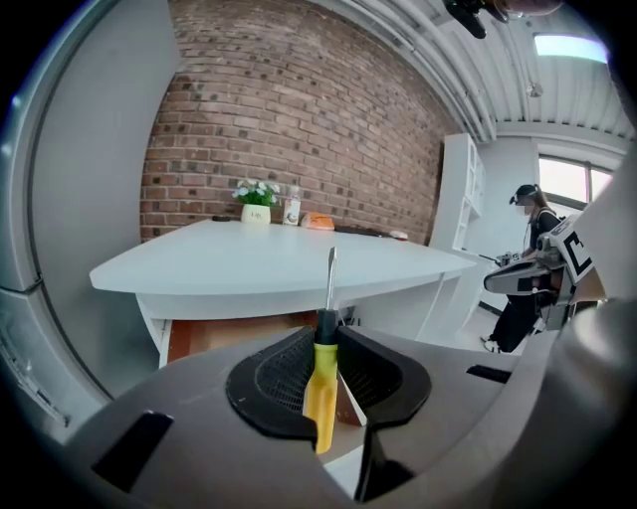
The brick wall @ (300,128) or the spot at (344,244): which one is farther away from the camera?

Looks like the brick wall @ (300,128).

Depth comparison between the spot at (357,309) and the spot at (262,214): which is farther?

The spot at (357,309) lies farther out.

I want to know how far the spot at (282,265) is from the camera.

That's 19.8 centimeters.

Looking at this photo, would you say the spot at (390,305) is nearer to the camera than the spot at (273,324)?

no

